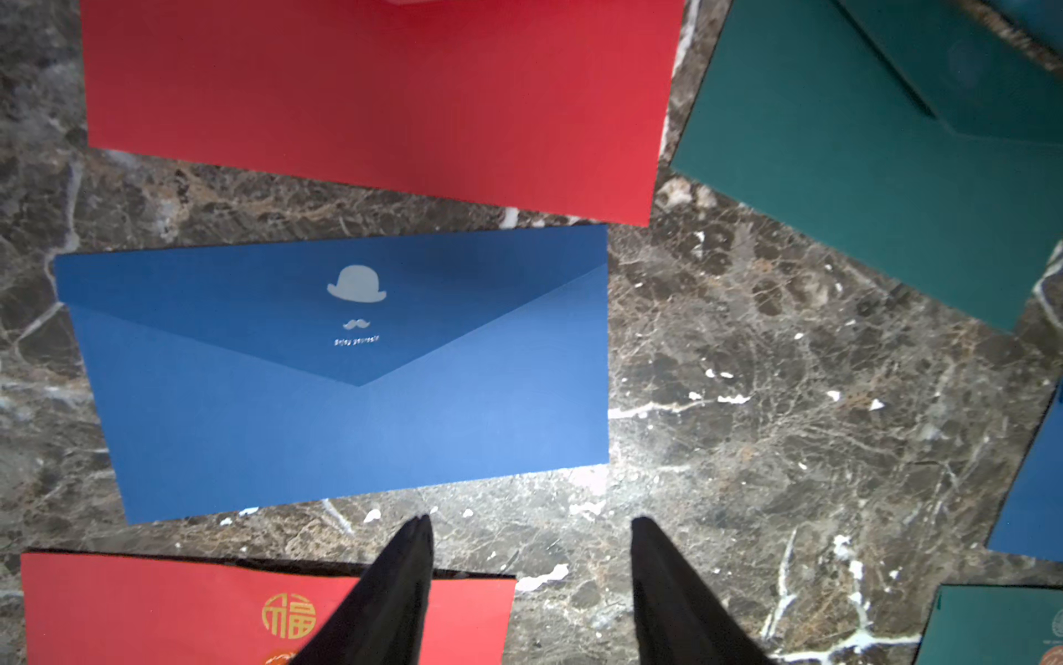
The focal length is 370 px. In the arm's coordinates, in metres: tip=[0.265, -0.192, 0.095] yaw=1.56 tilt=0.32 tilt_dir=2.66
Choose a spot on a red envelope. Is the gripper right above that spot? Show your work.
Red envelope: at (504, 102)
Spot straight below the gripper: (496, 404)
Offset right in the picture ≈ 0.007 m
Offset up in the picture ≈ 0.123 m
Picture right, in the arm's axes = (cos(yaw), sin(yaw)) = (cos(1.56), sin(1.56)) = (0.011, 1.000)
Picture up, in the arm's axes = (-sin(yaw), cos(yaw)) = (-1.000, 0.011)
Move = offset right × picture right + offset up × picture up = 0.007 × (0.011, 1.000) + 0.123 × (-1.000, 0.011) = (-0.123, 0.008) m
Goal = tip + move = (0.265, -0.192) + (-0.123, 0.008) = (0.142, -0.184) m
Length of the move = √((-0.123)² + 0.008²) = 0.123 m
Lined up (within 0.02 m)? 0.123 ≥ 0.02, so no
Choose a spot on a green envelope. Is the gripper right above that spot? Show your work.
Green envelope: at (876, 123)
Spot straight below the gripper: (496, 404)
Offset right in the picture ≈ 0.182 m
Offset up in the picture ≈ 0.121 m
Picture right, in the arm's axes = (cos(yaw), sin(yaw)) = (cos(1.56), sin(1.56)) = (0.011, 1.000)
Picture up, in the arm's axes = (-sin(yaw), cos(yaw)) = (-1.000, 0.011)
Move = offset right × picture right + offset up × picture up = 0.182 × (0.011, 1.000) + 0.121 × (-1.000, 0.011) = (-0.119, 0.183) m
Goal = tip + move = (0.265, -0.192) + (-0.119, 0.183) = (0.146, -0.009) m
Length of the move = √((-0.119)² + 0.183²) = 0.218 m
Lined up (within 0.02 m)? 0.218 ≥ 0.02, so no
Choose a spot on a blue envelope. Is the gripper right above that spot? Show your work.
Blue envelope: at (330, 368)
Spot straight below the gripper: (496, 404)
Offset right in the picture ≈ -0.069 m
Offset up in the picture ≈ 0.022 m
Picture right, in the arm's axes = (cos(yaw), sin(yaw)) = (cos(1.56), sin(1.56)) = (0.011, 1.000)
Picture up, in the arm's axes = (-sin(yaw), cos(yaw)) = (-1.000, 0.011)
Move = offset right × picture right + offset up × picture up = -0.069 × (0.011, 1.000) + 0.022 × (-1.000, 0.011) = (-0.023, -0.069) m
Goal = tip + move = (0.265, -0.192) + (-0.023, -0.069) = (0.242, -0.261) m
Length of the move = √((-0.023)² + (-0.069)²) = 0.073 m
Lined up (within 0.02 m)? 0.073 ≥ 0.02, so no
